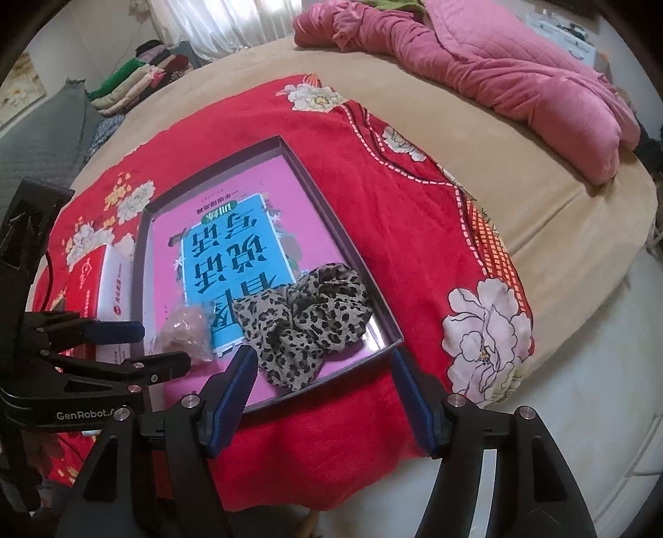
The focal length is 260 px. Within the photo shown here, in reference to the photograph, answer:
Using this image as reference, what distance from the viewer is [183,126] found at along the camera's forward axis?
46.4 cm

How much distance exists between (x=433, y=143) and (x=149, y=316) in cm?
42.1

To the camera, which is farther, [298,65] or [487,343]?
[298,65]

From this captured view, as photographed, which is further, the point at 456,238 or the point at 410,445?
the point at 456,238

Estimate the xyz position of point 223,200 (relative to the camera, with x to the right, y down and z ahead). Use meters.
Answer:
(-0.133, -0.106, 0.298)

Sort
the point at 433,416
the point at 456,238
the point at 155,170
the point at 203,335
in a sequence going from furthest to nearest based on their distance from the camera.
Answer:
the point at 155,170, the point at 456,238, the point at 203,335, the point at 433,416

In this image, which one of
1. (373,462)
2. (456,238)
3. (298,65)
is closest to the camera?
(373,462)

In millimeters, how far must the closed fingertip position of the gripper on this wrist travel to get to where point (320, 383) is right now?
38

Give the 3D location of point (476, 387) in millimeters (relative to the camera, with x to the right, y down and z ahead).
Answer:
(122, 86, 170)

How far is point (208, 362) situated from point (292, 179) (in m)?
0.224

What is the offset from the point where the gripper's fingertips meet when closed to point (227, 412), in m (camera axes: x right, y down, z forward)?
(-0.035, 0.008, -0.054)

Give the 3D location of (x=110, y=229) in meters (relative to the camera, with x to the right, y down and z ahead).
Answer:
(-0.418, -0.103, 0.354)

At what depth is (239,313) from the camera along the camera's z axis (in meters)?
0.185

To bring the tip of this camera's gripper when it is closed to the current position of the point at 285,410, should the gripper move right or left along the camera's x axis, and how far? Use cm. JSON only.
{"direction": "left", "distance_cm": 3.2}

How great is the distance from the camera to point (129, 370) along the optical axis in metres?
0.104

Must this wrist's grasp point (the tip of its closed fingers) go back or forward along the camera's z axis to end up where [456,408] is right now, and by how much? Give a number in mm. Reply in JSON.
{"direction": "back", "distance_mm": 60}

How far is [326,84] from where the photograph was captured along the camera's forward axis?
454 mm

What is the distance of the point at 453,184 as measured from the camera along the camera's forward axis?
0.753 ft

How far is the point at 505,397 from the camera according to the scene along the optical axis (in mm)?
201

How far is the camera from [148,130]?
589 millimetres

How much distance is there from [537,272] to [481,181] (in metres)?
0.131

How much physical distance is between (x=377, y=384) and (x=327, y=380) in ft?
0.143

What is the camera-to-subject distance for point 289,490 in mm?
156

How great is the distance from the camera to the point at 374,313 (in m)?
0.192

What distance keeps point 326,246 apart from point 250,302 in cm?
9.0

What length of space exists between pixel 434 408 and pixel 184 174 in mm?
468

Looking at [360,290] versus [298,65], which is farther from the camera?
[298,65]
